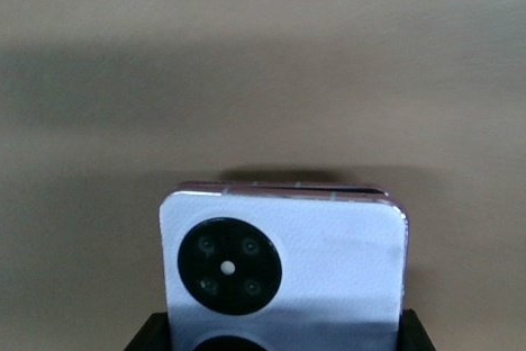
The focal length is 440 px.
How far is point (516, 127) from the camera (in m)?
0.15
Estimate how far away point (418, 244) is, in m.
0.17
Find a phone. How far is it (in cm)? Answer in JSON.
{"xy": [283, 272], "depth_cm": 12.8}
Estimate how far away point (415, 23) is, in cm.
14.6
